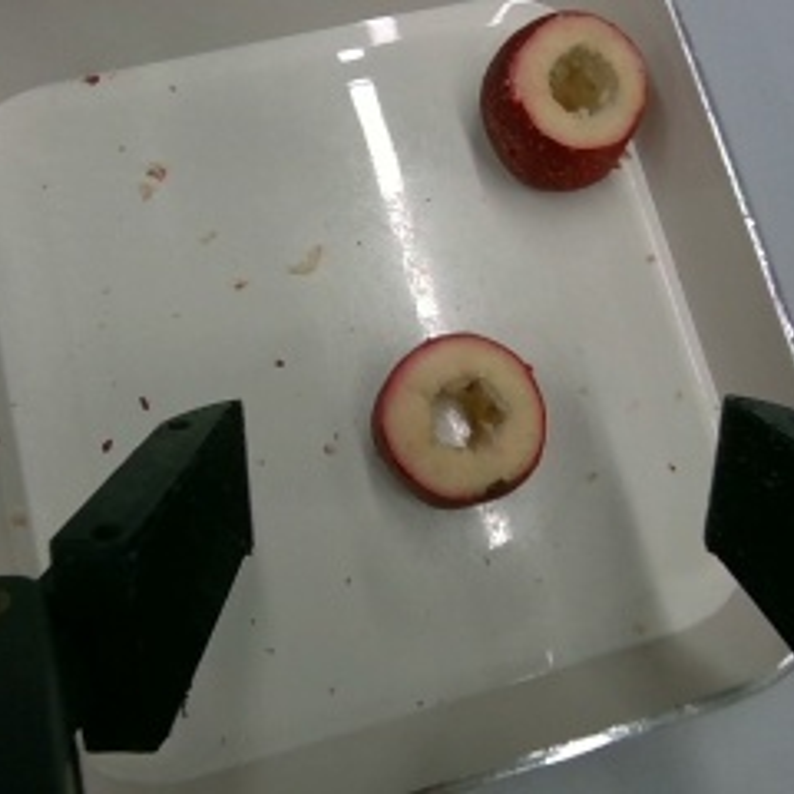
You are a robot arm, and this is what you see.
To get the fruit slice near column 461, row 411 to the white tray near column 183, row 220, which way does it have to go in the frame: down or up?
Up.
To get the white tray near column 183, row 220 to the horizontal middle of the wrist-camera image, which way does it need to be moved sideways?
Right.
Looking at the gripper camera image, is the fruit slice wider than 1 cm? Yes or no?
Yes.
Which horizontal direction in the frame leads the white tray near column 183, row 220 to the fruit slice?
Right.
